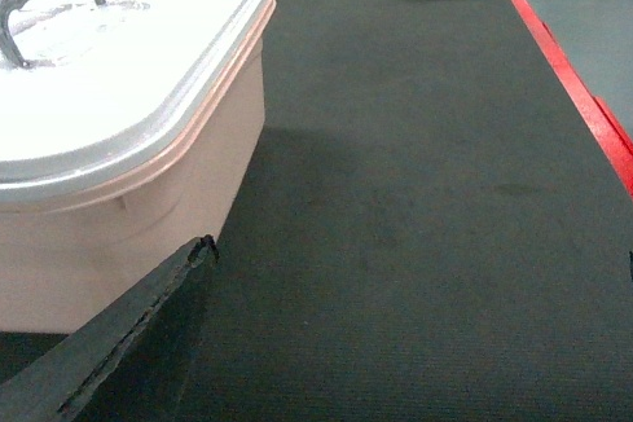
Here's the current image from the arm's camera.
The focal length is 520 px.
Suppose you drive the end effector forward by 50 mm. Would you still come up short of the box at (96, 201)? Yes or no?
yes
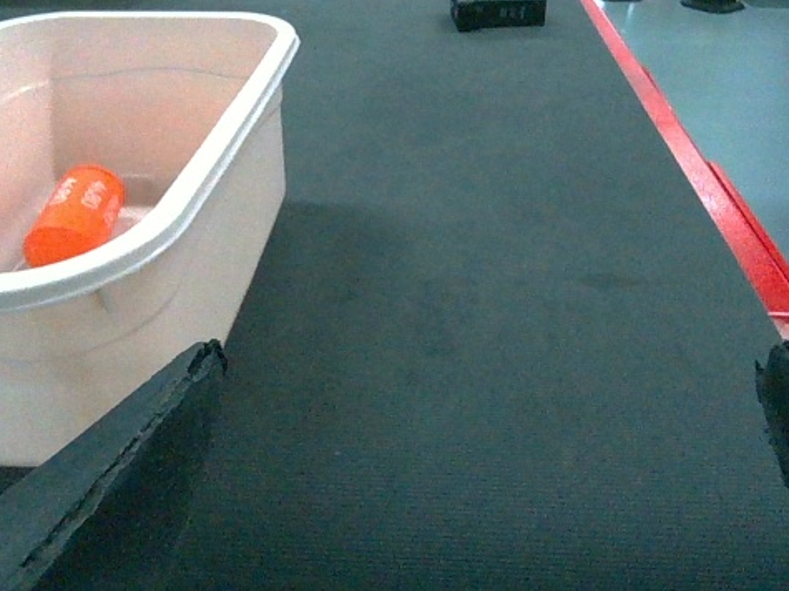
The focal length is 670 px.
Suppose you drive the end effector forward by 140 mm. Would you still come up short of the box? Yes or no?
yes
